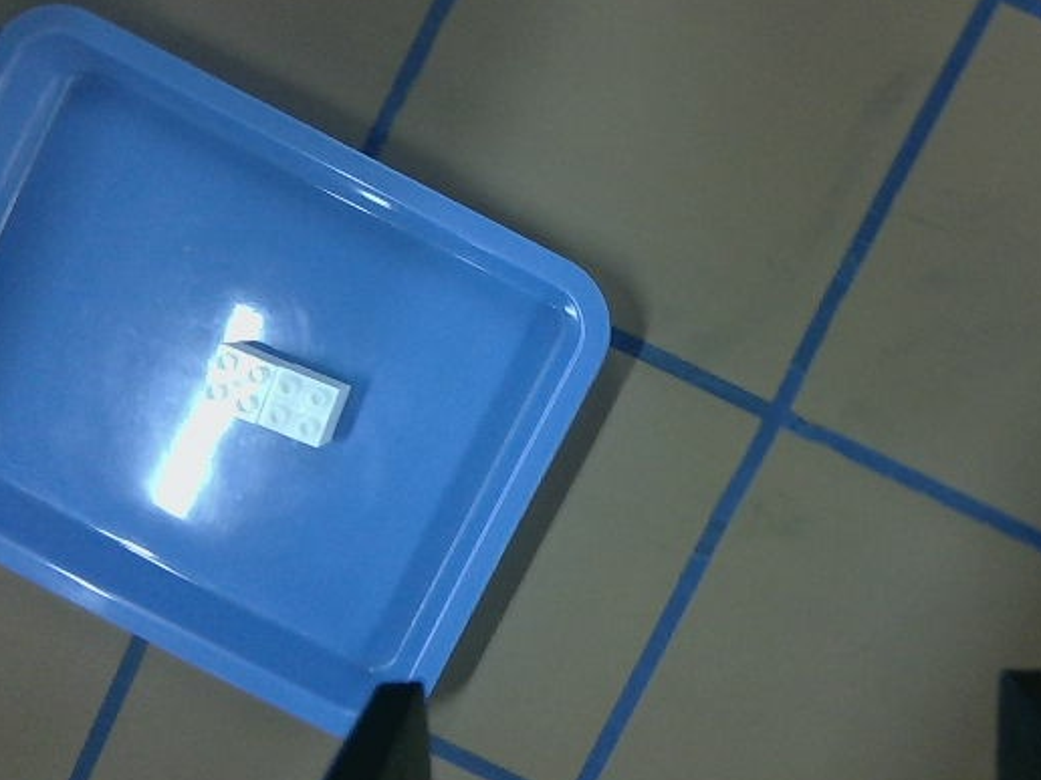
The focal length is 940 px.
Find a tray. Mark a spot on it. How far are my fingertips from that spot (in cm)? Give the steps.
Where the fingertips would meet: pixel (706, 696), depth ≈ 16.0 cm
Tray: pixel (174, 222), depth ≈ 47.8 cm
Ahead = object depth − fingertip depth = 47.8 − 16.0 = 31.8 cm
Right of the fingertips ≈ -24.8 cm
Down from the fingertips ≈ -12.7 cm
Distance = √(ahead² + right² + down²) = √(31.8² + (-24.8)² + (-12.7)²) = 42.3 cm
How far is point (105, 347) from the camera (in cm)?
48.5
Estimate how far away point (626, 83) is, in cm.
46.9
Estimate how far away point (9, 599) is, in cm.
49.9
